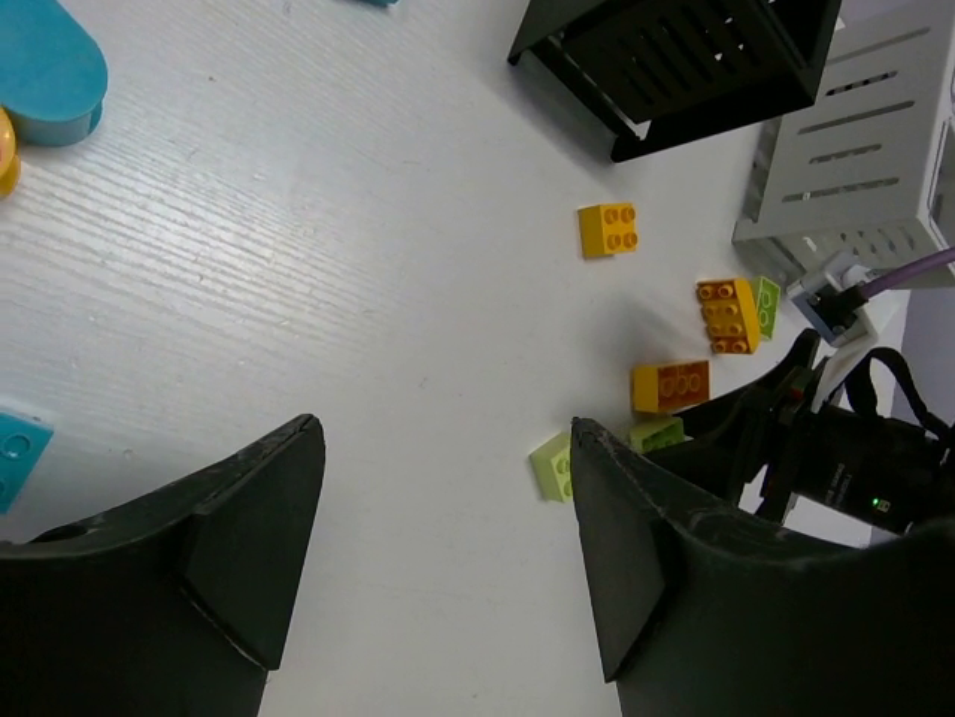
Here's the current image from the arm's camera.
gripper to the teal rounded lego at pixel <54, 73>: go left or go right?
left
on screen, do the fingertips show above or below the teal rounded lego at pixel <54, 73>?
below
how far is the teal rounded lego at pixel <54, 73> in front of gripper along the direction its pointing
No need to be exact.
roughly 116 mm
